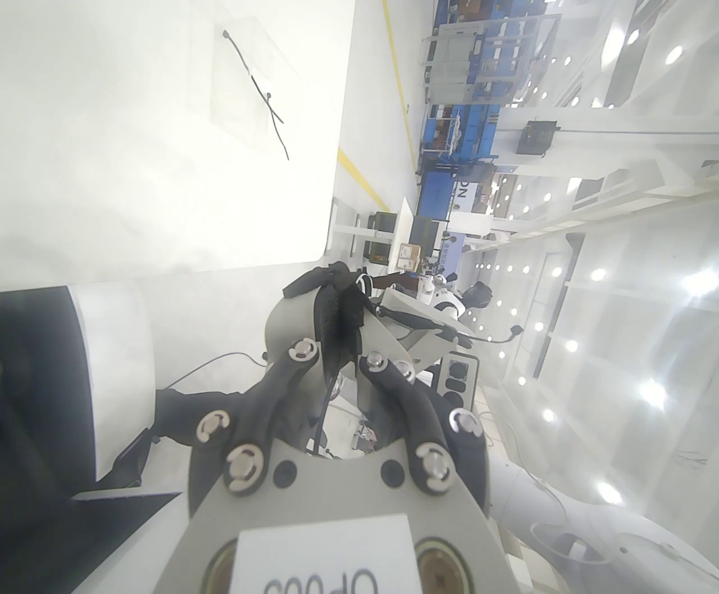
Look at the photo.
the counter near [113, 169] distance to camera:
19.6 cm
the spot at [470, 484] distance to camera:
6.4 cm
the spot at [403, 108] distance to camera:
354.8 cm
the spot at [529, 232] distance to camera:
570.6 cm
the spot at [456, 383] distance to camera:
23.2 cm
